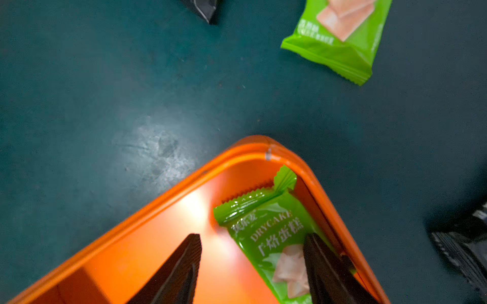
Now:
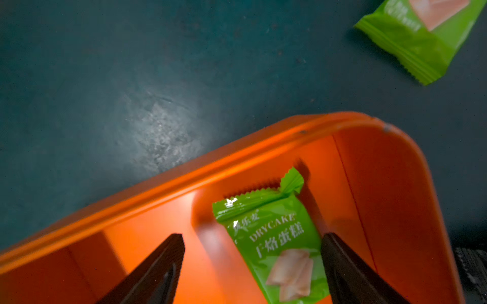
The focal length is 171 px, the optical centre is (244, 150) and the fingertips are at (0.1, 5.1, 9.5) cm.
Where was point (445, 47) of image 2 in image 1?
[363, 51]
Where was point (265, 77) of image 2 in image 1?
[212, 108]
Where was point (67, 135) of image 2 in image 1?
[47, 193]
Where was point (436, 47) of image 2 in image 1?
[355, 53]
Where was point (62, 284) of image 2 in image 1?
out of view
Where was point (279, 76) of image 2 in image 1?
[224, 105]
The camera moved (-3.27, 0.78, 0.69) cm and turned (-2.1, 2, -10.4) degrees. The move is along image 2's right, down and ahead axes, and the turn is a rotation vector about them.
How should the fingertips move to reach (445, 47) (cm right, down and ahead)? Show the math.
In image 1: (363, 51)
Lens distortion: small
With the camera's turn undone = (363, 51) rotated by (2.1, -2, 10.4) degrees = (373, 68)
Disparity in x = 373 - 445 = -72 px
Pixels from centre = 373 - 244 = 129 px
Depth = (focal length * move right - pixels from centre * move ahead) / disparity = (171 * (-3.27) - 129 * 0.69) / (-72) = (-559.17 - 89.01) / (-72) = -648.18 / (-72) = 9.0 cm
Right of the camera: about 10.7 cm
Down from the camera: about -5.1 cm
Offset = (right, down, depth) - fingertips = (10.7, -5.1, 9.0) - (0.1, 5.1, 9.5) = (10.6, -10.2, -0.5) cm
Is that point where the fingertips would close? no
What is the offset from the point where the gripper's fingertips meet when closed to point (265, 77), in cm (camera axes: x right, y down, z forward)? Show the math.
In image 1: (212, 108)
Lens distortion: small
With the camera's turn undone = (212, 108) rotated by (2.1, -2, 10.4) degrees = (214, 95)
Disparity in x = 214 - 265 = -51 px
Pixels from centre = 214 - 244 = -30 px
Depth = (focal length * move right - pixels from centre * move ahead) / disparity = (171 * (-3.27) - (-30) * 0.69) / (-51) = (-559.17 - (-20.7)) / (-51) = -538.47 / (-51) = 10.6 cm
Right of the camera: about 1.3 cm
Down from the camera: about -4.2 cm
Offset = (right, down, depth) - fingertips = (1.3, -4.2, 10.6) - (0.1, 5.1, 9.5) = (1.2, -9.3, 1.1) cm
Is that point where the fingertips would close? no
